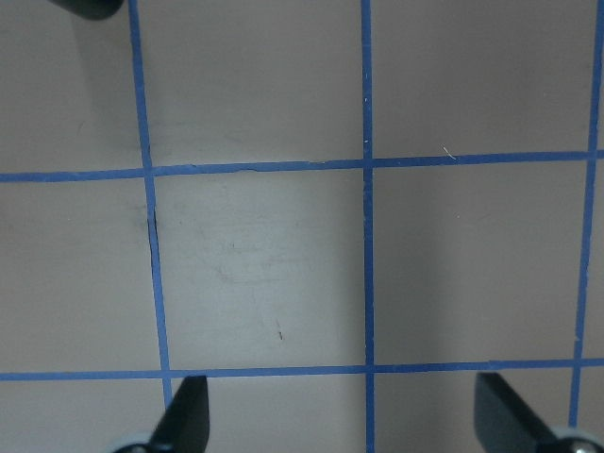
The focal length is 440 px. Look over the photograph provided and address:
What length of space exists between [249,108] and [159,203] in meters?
0.145

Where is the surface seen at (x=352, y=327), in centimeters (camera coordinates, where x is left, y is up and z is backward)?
(-5.4, -11.8, -50.6)

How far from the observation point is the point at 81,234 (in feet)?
1.621

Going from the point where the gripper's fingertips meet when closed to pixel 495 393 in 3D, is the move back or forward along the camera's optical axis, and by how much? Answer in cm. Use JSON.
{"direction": "back", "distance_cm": 3.1}

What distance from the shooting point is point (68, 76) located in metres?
0.467

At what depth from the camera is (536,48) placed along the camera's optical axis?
45.4 cm

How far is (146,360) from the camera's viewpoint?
51.7 cm

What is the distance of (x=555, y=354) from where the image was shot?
0.506 m

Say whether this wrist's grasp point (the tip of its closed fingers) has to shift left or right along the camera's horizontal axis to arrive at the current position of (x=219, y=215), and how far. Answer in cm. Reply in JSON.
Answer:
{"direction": "left", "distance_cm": 10.9}

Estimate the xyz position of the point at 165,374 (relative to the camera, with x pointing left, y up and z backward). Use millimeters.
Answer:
(167, -177, -519)

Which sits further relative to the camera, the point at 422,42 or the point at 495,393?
the point at 422,42

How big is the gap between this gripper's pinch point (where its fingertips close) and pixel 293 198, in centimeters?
33.6

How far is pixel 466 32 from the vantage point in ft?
1.485

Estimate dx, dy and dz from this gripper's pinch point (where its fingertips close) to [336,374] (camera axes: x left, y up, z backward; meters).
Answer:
(-0.024, -0.117, -0.355)

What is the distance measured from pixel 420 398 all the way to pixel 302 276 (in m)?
0.205

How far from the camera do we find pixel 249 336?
20.09 inches

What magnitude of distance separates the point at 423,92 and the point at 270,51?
0.167 metres

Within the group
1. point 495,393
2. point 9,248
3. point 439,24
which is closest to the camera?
point 495,393

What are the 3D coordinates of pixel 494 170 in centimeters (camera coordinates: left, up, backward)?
(-20.4, 6.0, -47.4)

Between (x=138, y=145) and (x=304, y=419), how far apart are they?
37.2 cm

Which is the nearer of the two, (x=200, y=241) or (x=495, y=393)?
(x=495, y=393)

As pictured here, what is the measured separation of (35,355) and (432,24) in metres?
0.586

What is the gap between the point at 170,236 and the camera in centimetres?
49.3

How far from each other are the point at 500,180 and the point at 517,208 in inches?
1.43

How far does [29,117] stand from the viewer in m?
0.474

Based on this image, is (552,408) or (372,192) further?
(552,408)

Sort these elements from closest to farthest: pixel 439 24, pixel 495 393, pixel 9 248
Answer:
pixel 495 393
pixel 439 24
pixel 9 248
